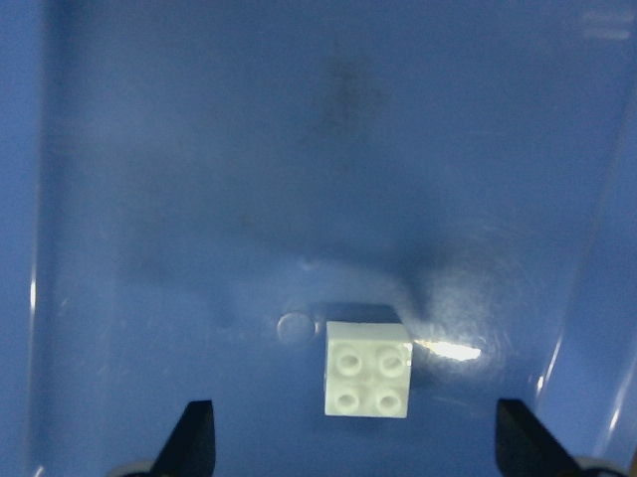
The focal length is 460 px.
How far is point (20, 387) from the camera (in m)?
0.191
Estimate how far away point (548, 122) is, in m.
0.174
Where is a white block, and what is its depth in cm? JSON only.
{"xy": [366, 371], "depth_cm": 17.3}
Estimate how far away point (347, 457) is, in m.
0.202
